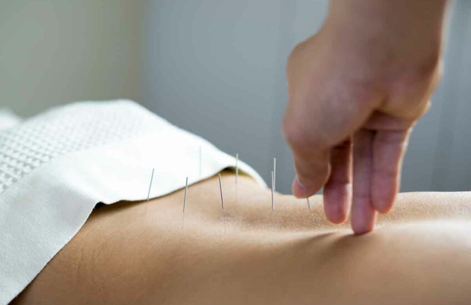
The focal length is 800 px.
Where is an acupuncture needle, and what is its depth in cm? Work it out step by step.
Location: (222, 203)
Edge pixels: (219, 173), (225, 232)
Size in the image = √((225 − 219)² + (232 − 173)²) = 59 px
Actual size ≈ 4.3 cm
Distance = focal length × actual size / size in the image = 800 × 4.3 / 59 = 58.3 cm
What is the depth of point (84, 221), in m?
0.54
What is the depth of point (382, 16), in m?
0.40
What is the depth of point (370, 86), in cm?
40.8
